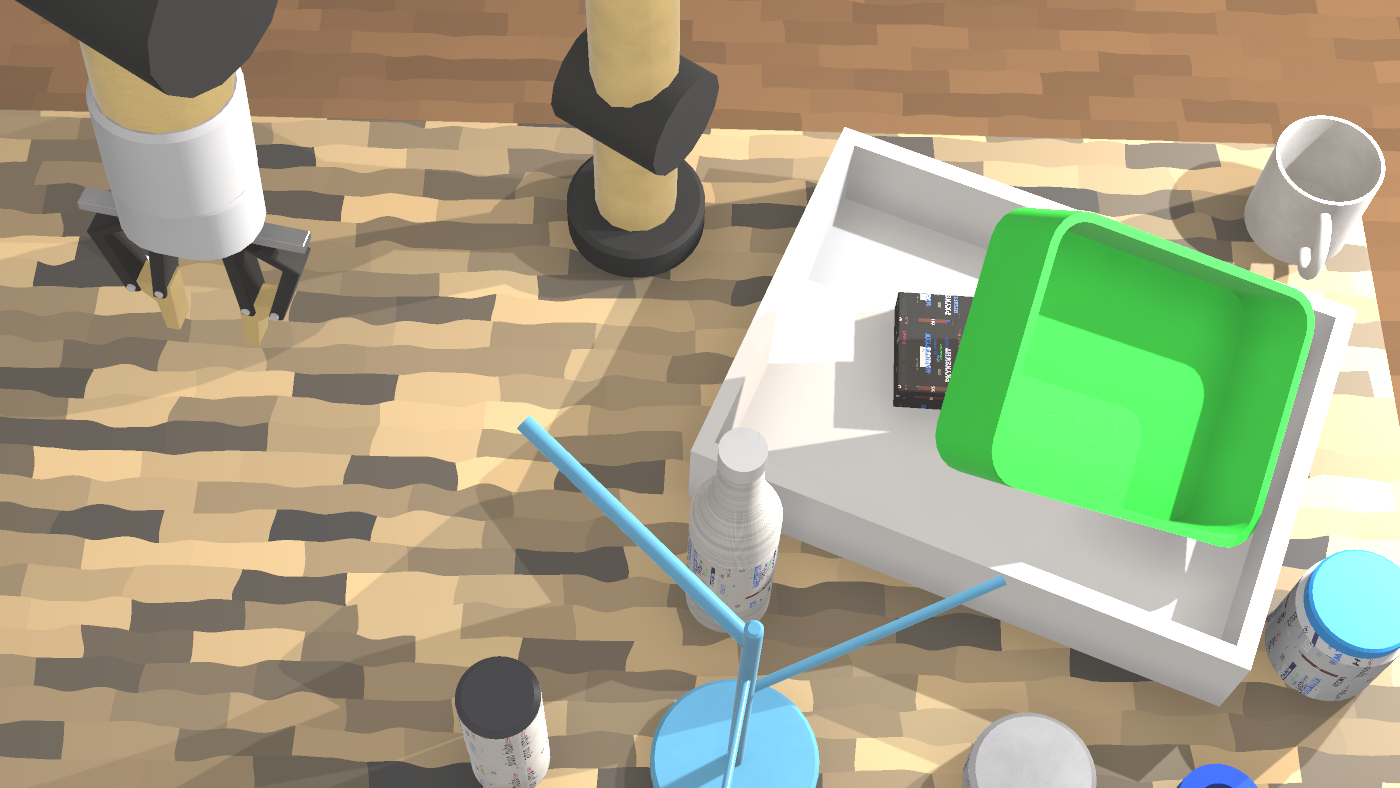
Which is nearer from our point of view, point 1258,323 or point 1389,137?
point 1258,323

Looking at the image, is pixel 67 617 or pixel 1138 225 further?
pixel 1138 225

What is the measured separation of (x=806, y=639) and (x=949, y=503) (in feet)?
0.490

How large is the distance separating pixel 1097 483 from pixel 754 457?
1.044ft

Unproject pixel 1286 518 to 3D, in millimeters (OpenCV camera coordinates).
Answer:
(402, 85, 1279)

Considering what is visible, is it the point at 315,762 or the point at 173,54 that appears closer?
the point at 173,54

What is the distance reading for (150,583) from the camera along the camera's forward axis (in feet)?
4.312

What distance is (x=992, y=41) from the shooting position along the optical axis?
8.680 feet

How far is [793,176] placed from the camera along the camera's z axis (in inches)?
58.68

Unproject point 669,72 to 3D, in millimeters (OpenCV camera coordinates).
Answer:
(-21, -218, 1265)

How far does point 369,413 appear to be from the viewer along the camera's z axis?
4.532 ft

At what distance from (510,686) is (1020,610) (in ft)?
1.212

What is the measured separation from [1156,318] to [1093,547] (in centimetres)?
17.0

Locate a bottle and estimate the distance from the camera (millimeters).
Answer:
[735,529], 1170 millimeters

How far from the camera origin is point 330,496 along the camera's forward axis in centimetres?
134.9

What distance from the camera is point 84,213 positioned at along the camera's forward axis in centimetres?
145.6

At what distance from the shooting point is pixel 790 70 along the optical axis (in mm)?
2612

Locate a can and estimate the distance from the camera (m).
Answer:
(503, 723), 1.135 m

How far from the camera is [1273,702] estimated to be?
1296 mm
